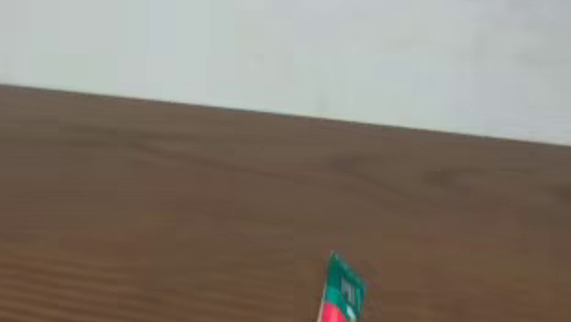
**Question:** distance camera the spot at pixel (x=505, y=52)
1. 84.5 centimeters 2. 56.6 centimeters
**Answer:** 2

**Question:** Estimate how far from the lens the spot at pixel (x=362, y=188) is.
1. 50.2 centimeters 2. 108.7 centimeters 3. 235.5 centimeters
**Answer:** 1

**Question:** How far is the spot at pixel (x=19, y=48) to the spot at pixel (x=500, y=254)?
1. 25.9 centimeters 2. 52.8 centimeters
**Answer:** 2

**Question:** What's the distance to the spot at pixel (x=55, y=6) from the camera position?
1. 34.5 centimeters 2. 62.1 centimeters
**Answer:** 2

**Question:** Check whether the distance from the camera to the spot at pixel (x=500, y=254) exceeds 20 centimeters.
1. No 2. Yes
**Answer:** 2

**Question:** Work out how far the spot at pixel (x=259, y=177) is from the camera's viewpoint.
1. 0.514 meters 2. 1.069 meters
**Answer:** 1

